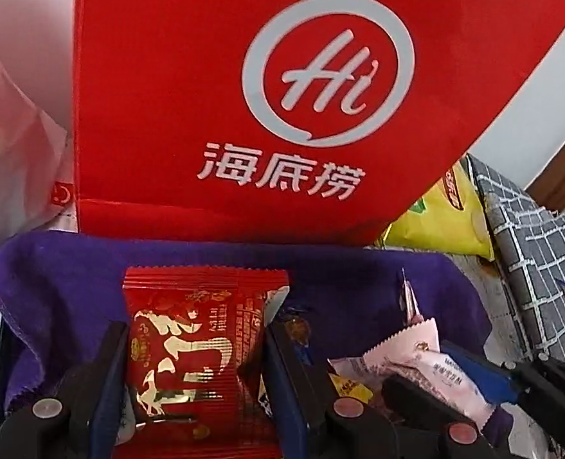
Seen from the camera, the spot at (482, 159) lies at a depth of 0.49 meters.
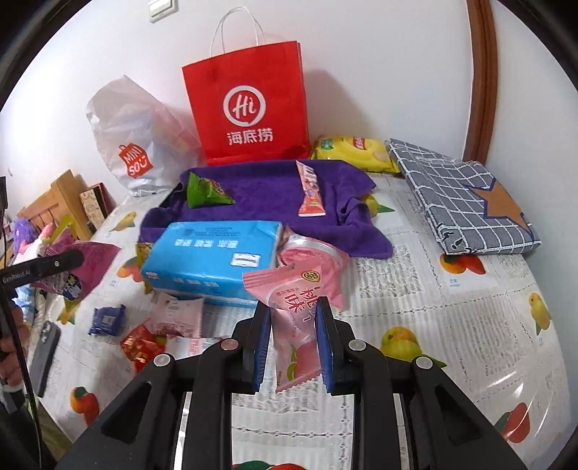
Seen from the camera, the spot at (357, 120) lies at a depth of 0.46 meters.
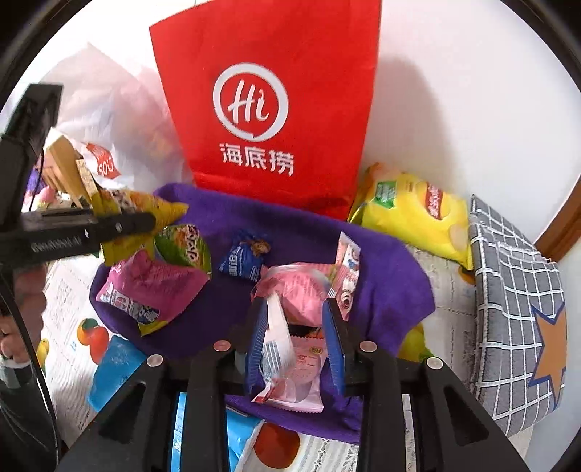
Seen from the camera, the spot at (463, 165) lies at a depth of 0.26 meters.
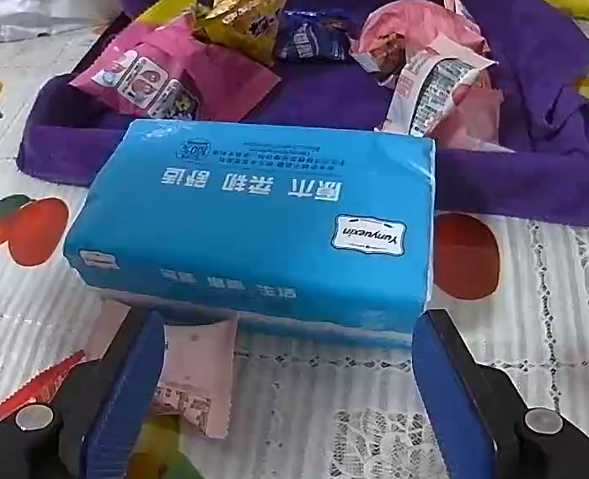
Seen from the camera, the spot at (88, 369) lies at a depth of 0.09 meters.
